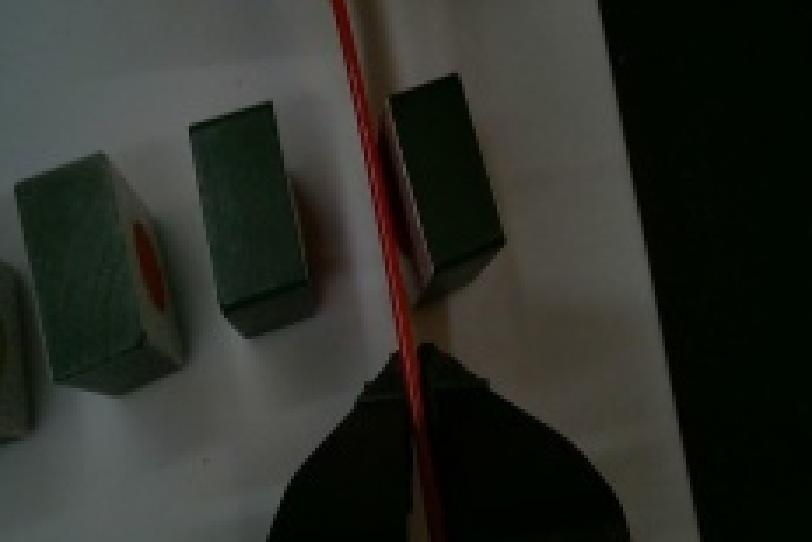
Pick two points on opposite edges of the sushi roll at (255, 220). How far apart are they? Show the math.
Physical size ~ 2.0 cm
Edges: (207, 229), (297, 213)
Apparent size = sqrt((297 - 207)**2 + (229 - 213)**2) = 91 px
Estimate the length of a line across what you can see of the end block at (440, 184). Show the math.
Physical size ~ 1.9 cm
Edges: (401, 195), (486, 172)
Apparent size = sqrt((486 - 401)**2 + (195 - 172)**2) = 88 px
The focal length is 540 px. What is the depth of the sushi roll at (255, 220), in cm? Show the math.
Distance from the camera = focal length * physical size / apparent size = 540 * 2.0 / 91 = 11.9 cm
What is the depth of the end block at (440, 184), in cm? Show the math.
Distance from the camera = focal length * physical size / apparent size = 540 * 1.9 / 88 = 11.7 cm
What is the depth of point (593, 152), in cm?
17.1
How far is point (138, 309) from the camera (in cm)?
11.3
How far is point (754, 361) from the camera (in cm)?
16.3
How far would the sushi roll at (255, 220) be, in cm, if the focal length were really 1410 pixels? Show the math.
Distance from the camera = focal length * physical size / apparent size = 1410 * 2.0 / 91 = 31.0 cm
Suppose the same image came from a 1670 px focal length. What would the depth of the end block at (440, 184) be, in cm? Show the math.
Distance from the camera = focal length * physical size / apparent size = 1670 * 1.9 / 88 = 36.1 cm
